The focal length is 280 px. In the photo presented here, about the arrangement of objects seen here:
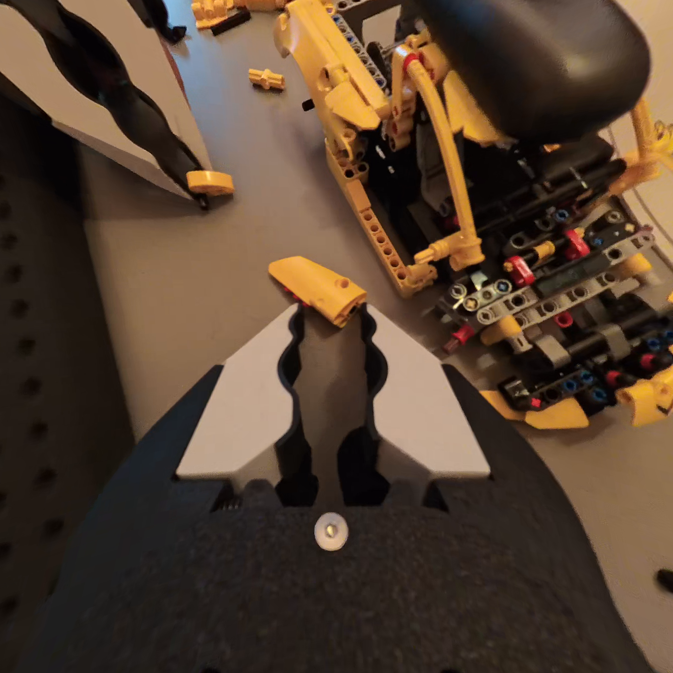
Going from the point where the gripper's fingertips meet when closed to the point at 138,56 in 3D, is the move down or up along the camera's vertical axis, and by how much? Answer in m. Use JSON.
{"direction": "up", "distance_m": 0.119}

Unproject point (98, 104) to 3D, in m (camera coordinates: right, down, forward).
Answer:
(-0.116, -0.113, 0.137)

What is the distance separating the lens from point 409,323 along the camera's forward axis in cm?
15.3

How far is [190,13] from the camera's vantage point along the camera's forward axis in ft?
0.72

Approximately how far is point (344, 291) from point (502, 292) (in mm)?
72

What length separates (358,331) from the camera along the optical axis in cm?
15.4

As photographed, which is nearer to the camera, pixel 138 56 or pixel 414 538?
pixel 414 538

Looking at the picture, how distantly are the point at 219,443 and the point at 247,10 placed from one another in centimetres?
30.3

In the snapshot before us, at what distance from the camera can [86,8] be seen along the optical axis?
0.411 feet

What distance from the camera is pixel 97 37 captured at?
13.2cm

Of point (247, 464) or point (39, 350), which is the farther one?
point (39, 350)

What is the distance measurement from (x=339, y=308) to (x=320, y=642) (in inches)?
4.60

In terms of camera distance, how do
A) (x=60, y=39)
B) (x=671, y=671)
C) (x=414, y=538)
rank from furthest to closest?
(x=60, y=39), (x=671, y=671), (x=414, y=538)

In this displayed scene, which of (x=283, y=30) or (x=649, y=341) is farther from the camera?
(x=283, y=30)

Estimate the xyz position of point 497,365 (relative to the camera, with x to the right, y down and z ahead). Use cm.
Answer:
(8.2, 1.5, 14.4)

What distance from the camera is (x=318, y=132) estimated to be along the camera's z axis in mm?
185

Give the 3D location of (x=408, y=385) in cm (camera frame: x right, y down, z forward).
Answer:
(2.2, 1.5, 8.6)

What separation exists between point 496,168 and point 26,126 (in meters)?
0.28

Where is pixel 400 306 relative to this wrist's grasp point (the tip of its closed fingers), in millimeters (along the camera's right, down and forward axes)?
(36, -1, 3)

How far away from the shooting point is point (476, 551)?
0.05 m

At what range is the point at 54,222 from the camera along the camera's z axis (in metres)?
0.16

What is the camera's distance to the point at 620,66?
0.08 meters

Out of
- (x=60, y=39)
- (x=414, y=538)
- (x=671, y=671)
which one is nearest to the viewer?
(x=414, y=538)

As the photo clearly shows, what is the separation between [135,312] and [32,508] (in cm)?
9.9

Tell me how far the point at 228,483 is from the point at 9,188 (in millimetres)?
230

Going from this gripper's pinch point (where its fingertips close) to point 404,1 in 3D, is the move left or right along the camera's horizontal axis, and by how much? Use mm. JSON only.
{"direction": "right", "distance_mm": 39}

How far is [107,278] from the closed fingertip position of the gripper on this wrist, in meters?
0.14
